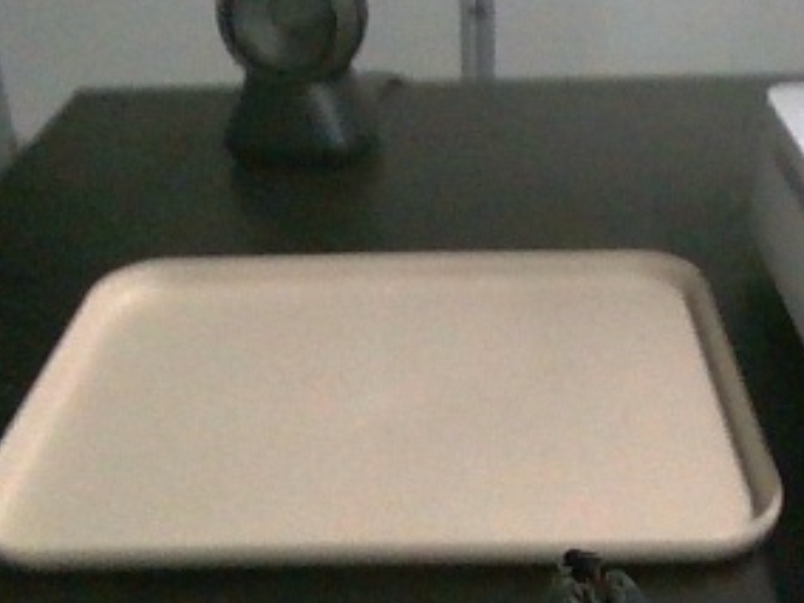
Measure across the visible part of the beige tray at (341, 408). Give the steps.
Real span ≈ 30.3 cm
Edge pixels: (20, 411), (747, 405)
Apparent span = √((747 - 20)² + (411 - 405)²) = 727 px
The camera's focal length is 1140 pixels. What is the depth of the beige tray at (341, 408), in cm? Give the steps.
Distance from the camera = focal length × real span / apparent span = 1140 × 30.3 / 727 = 47.5 cm
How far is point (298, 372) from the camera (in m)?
0.518
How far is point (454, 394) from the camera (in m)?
0.496
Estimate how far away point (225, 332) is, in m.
0.546
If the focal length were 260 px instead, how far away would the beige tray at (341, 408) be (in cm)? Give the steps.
Distance from the camera = focal length × real span / apparent span = 260 × 30.3 / 727 = 10.8 cm
